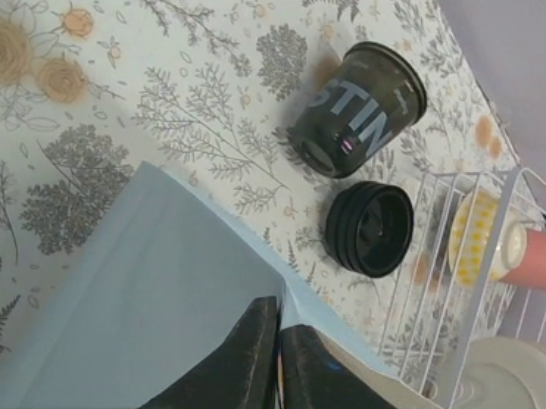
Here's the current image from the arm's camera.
Not the length, the width: how wide is the black coffee cup located at (374, 96)? No need to be exact.

7 centimetres

Give me the longest visible dimension of the black coffee cup located at (374, 96). No need to be exact.

12 centimetres

